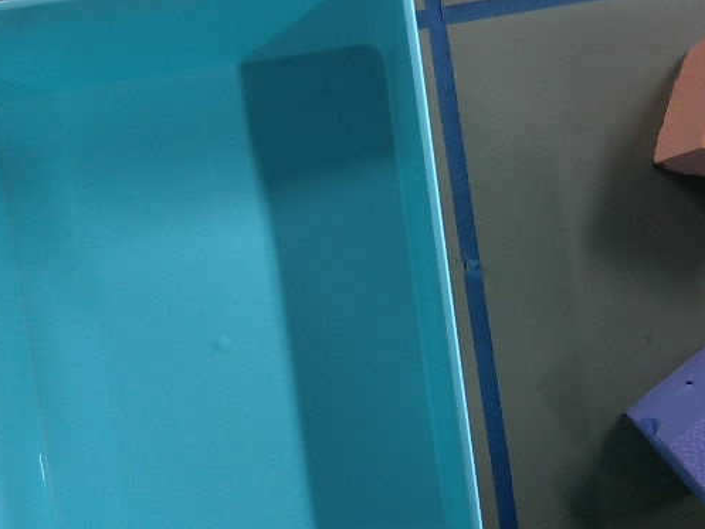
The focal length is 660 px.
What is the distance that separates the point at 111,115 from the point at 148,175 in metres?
0.04

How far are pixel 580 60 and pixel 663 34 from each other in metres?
0.04

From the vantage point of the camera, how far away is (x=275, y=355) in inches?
14.40

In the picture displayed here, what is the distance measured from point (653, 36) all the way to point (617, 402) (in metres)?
0.20

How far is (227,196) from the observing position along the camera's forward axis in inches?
14.32

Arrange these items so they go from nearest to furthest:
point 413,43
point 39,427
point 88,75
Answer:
point 413,43
point 88,75
point 39,427

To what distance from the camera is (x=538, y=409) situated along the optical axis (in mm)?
360

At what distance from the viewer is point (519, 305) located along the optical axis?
1.177 feet

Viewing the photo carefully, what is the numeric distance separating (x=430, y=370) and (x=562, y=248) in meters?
0.10

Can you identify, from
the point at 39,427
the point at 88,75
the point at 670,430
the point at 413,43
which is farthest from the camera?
the point at 39,427

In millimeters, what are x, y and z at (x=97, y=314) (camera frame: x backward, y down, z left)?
(-370, 28, 143)

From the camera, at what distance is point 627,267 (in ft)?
1.16

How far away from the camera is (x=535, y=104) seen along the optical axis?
1.162 ft

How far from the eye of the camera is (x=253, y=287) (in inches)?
14.37

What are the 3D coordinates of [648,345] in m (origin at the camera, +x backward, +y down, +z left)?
(-0.356, 0.044, -0.160)

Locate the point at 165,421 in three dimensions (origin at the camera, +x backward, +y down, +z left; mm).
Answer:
(-370, 89, 105)

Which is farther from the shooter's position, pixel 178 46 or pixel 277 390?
pixel 277 390

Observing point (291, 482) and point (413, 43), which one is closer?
point (413, 43)

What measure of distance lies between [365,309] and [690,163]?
7.12 inches

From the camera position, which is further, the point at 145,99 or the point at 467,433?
the point at 145,99

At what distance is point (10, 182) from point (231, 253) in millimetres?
131

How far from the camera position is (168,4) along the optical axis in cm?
27.9

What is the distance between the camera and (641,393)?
0.36 metres
